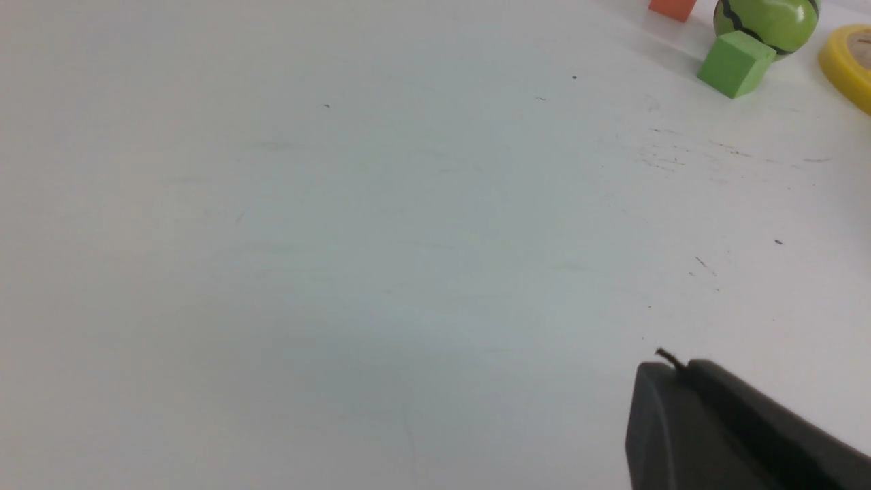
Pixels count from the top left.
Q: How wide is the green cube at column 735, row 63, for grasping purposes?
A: 1.8in
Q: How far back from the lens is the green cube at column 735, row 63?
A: 17.8in
